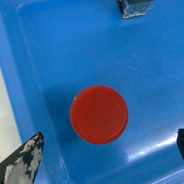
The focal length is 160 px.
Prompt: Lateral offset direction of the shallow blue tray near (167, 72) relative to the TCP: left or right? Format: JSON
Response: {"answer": "right"}

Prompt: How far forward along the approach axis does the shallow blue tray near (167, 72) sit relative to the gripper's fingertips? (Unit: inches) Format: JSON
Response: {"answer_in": 4.6}

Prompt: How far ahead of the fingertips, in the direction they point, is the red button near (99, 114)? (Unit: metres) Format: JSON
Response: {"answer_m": 0.012}

